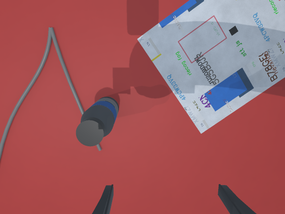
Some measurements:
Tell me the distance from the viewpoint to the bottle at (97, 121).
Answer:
It's about 20 cm away.
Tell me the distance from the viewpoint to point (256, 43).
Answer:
It's about 32 cm away.
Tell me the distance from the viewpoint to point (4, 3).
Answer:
It's about 29 cm away.
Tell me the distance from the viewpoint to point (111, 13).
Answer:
It's about 30 cm away.
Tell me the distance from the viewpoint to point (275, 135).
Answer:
It's about 36 cm away.
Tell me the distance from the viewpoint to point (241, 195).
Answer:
It's about 38 cm away.
